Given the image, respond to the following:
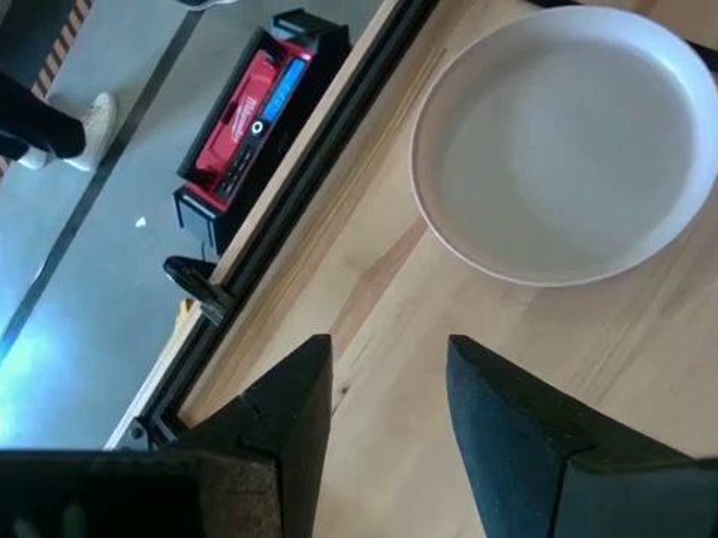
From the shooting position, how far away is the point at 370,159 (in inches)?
15.08

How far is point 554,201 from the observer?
1.067ft

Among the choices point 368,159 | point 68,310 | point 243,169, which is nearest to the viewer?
point 368,159

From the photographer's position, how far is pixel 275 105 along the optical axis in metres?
0.994

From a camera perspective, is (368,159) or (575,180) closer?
(575,180)

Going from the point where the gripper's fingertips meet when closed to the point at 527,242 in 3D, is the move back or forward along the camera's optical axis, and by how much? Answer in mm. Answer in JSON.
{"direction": "forward", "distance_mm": 217}

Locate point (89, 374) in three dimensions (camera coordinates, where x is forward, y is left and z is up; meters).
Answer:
(1.673, 0.949, -0.371)

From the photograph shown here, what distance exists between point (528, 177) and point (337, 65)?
2.651 feet

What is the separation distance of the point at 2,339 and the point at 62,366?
0.382m

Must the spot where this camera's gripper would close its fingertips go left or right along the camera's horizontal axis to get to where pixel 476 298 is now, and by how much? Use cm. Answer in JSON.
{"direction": "right", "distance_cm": 7.3}

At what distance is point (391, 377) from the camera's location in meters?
0.352

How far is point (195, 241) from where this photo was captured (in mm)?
1566

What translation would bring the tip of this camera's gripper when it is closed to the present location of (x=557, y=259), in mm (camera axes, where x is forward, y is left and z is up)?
(208, -121, 26)

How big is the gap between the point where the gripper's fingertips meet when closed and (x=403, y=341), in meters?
0.246

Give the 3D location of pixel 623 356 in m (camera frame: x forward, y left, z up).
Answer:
(0.298, -0.162, -0.054)

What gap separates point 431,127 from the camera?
354mm

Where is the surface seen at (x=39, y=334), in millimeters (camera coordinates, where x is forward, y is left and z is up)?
(1806, 1214, -248)

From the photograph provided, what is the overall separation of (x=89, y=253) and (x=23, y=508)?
198.4 centimetres

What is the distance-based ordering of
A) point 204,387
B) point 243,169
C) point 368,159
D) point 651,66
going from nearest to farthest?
point 651,66
point 368,159
point 204,387
point 243,169

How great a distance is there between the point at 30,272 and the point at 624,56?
7.051 ft

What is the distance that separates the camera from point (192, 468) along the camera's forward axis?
3.5 centimetres

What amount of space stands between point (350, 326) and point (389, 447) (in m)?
0.092

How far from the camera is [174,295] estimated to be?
157.0cm

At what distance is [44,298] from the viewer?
182.4 cm

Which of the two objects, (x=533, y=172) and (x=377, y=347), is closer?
(x=533, y=172)

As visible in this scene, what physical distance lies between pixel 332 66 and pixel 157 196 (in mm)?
924

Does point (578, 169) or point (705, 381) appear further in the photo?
point (578, 169)
